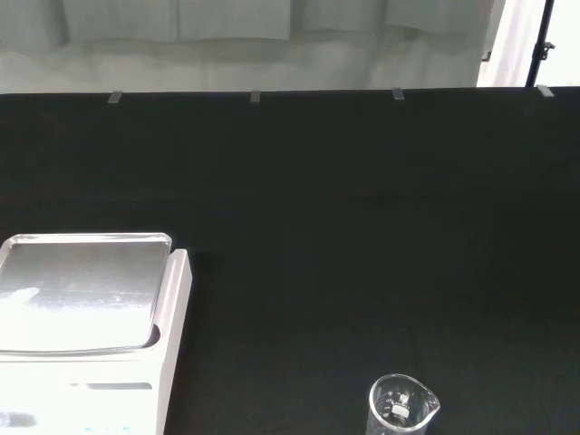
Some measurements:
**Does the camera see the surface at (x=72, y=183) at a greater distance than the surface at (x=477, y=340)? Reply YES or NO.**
YES

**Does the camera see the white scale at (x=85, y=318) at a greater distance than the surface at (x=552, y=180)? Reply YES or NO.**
NO

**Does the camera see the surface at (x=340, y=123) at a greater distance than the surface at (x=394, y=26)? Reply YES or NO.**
NO

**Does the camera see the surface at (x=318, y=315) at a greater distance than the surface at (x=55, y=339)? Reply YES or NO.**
YES

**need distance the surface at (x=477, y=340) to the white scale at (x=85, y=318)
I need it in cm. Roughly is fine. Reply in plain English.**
The Euclidean distance from the surface at (x=477, y=340) to the white scale at (x=85, y=318) measures 41 cm.

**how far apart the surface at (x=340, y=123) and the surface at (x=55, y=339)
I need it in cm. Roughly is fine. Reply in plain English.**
The surface at (x=340, y=123) and the surface at (x=55, y=339) are 60 cm apart.

